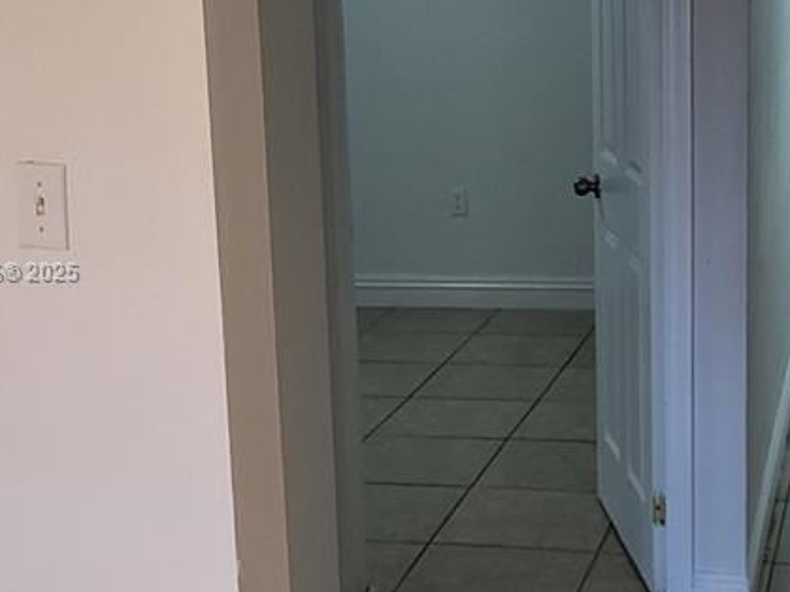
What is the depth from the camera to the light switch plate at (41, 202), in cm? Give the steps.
Edge pixels: (43, 161), (45, 253)
Physical span across the view ~ 12.1 cm
Span in the image = sqrt((45 - 43)**2 + (253 - 161)**2) = 92 px
Focal length ~ 1700 px
Depth = focal length * physical span / span in the image = 1700 * 12.1 / 92 = 223.6 cm
